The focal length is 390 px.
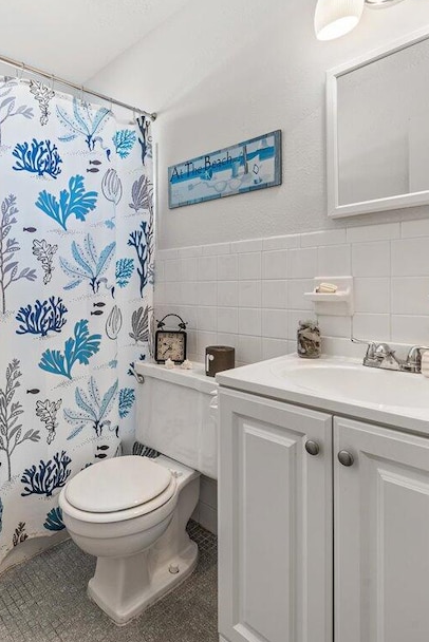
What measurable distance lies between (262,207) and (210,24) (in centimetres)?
88

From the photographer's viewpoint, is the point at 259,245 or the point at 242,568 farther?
the point at 259,245

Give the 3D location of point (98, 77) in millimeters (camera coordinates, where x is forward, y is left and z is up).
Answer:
(2113, 697, 1468)

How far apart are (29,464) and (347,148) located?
166 cm

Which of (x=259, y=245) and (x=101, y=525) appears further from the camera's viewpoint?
(x=259, y=245)

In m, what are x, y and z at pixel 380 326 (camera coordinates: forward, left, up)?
(1.27, -0.50, -0.01)

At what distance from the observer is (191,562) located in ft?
5.30

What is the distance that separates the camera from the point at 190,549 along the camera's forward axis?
5.50 ft

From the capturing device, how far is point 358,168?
1262 mm

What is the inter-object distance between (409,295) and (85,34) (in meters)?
1.96

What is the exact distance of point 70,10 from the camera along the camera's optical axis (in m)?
1.62

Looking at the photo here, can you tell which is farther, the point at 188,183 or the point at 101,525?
the point at 188,183

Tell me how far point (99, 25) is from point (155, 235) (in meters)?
1.09

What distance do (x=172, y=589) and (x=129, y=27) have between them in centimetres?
250

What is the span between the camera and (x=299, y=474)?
0.94 meters

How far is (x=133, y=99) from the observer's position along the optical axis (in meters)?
1.94

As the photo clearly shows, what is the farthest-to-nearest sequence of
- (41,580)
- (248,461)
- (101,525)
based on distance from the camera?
(41,580) > (101,525) > (248,461)

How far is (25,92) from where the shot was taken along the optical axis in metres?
1.37

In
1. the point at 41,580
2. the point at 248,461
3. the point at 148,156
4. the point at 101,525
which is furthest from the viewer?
the point at 148,156

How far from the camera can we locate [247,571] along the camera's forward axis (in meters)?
1.06

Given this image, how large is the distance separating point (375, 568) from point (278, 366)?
508 millimetres

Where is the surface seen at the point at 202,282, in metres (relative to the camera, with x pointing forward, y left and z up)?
(1.75, 0.07, 0.19)

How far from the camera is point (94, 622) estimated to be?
136 cm
